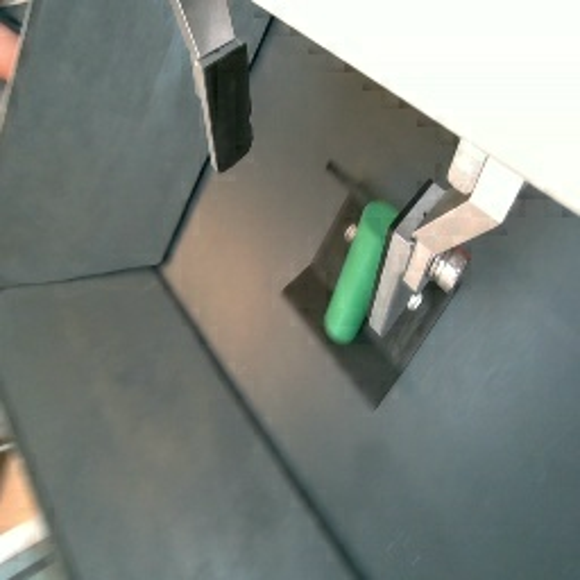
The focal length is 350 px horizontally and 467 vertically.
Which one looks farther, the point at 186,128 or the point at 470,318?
the point at 186,128

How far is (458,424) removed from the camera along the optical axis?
306mm

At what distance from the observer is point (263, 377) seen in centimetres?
40.2

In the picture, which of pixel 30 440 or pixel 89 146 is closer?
pixel 30 440

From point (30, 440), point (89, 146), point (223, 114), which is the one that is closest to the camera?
point (223, 114)

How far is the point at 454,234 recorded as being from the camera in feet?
0.334

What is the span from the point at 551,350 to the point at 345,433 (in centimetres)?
18.4

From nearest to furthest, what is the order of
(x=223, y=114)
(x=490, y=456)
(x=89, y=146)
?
(x=223, y=114)
(x=490, y=456)
(x=89, y=146)

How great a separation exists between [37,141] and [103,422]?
9.91 inches

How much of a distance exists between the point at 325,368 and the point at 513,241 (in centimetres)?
18.8

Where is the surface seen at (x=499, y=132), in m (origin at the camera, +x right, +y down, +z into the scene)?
(0.044, -0.024, 0.071)

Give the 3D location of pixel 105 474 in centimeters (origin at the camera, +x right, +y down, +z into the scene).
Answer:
(-18.7, 14.6, 36.8)

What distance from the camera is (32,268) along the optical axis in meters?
0.451

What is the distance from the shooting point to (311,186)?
371mm

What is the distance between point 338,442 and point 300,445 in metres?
0.045

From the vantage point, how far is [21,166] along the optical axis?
407 millimetres

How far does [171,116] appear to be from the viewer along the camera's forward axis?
1.339 ft

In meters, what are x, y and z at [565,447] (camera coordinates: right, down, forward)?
(0.217, 0.091, 0.270)

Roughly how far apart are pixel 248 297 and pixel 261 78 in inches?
7.41

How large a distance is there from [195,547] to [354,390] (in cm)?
19.4

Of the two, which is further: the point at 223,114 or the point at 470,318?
the point at 470,318

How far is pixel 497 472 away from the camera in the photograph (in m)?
0.292

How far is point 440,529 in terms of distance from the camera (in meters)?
0.313
